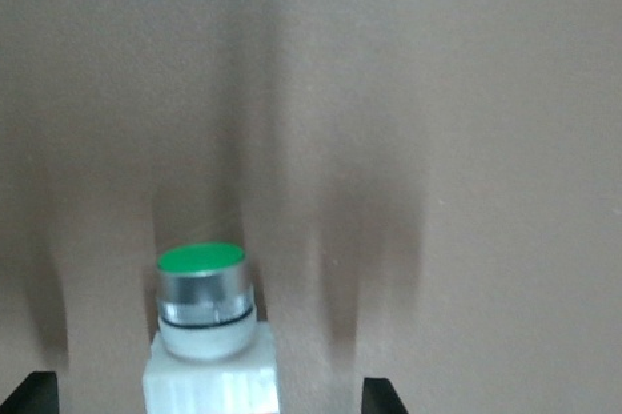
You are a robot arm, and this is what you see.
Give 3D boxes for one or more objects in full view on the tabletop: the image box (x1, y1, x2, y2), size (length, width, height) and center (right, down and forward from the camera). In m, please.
- green push button switch: [157, 242, 245, 274]; [0.024, 0.003, 0.021]; [-0.031, 0.014, 0.144] m

